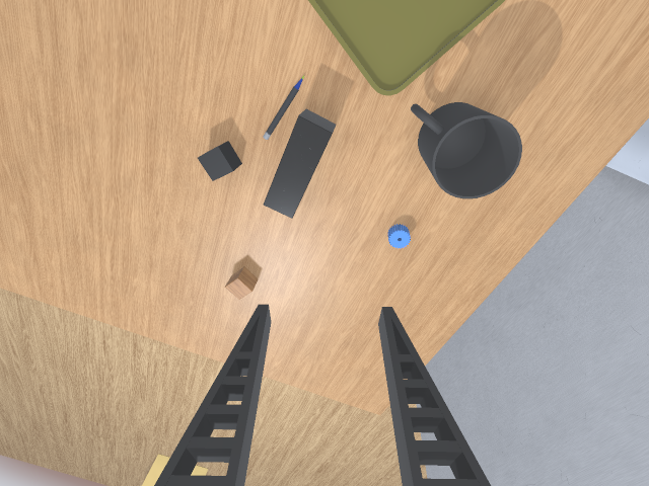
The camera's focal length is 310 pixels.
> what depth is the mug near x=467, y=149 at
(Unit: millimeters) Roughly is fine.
About 428 millimeters.
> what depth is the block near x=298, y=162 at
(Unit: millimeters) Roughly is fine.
About 406 millimeters.
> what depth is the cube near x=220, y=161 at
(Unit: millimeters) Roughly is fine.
About 441 millimeters.
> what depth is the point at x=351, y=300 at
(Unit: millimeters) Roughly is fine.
About 595 millimeters.
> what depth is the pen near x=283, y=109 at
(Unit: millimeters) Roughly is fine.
About 424 millimeters.
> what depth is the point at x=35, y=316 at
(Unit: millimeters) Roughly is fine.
About 2009 millimeters.
